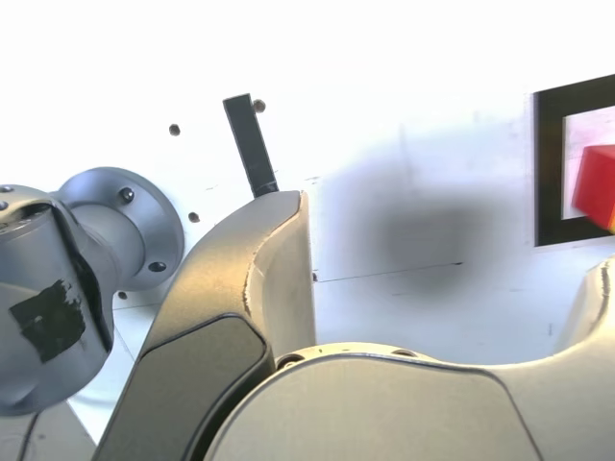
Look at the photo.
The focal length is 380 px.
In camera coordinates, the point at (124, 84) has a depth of 25.6 cm.
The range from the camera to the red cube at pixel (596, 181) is 22.6 cm.
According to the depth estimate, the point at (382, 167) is 25.7 cm from the camera.
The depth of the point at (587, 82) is 22.0 cm.
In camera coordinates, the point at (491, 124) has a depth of 23.6 cm.
